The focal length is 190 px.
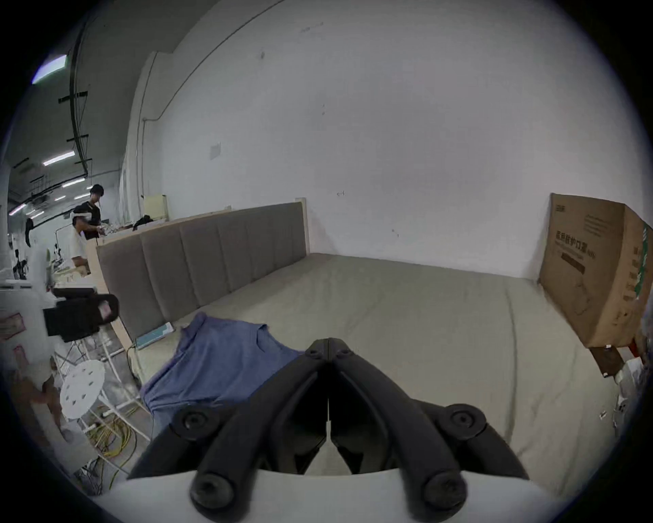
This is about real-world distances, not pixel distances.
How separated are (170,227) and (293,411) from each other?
2.432 ft

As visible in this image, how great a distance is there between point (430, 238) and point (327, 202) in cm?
65.4

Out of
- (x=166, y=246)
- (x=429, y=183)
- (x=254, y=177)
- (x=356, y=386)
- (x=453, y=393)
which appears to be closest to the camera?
(x=356, y=386)

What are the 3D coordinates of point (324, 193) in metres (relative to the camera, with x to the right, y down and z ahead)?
(-0.009, -0.432, 1.168)

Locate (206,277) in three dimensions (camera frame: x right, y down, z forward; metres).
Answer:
(-0.488, 0.063, 0.691)

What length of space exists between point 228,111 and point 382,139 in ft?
4.96

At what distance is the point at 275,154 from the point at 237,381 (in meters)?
1.39

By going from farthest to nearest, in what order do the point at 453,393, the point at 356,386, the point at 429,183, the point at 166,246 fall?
the point at 429,183 > the point at 166,246 > the point at 453,393 > the point at 356,386

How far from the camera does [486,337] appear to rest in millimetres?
408

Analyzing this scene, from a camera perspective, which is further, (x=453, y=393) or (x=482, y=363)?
(x=482, y=363)

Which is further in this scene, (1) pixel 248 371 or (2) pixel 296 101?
(2) pixel 296 101

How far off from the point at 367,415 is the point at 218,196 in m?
2.10

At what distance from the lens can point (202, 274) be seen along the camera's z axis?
26.50 inches

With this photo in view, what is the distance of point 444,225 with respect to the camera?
889 mm

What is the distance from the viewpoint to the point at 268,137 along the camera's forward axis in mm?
1217

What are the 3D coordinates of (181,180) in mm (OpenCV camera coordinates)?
(-2004, -1125, 2035)

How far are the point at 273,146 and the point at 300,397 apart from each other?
4.984 ft

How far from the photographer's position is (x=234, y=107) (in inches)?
49.87

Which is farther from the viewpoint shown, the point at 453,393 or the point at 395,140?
the point at 395,140

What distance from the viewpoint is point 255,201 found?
1.47 meters

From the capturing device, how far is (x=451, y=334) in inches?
18.02

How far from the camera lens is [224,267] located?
0.77 meters

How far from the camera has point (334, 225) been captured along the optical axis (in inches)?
47.67
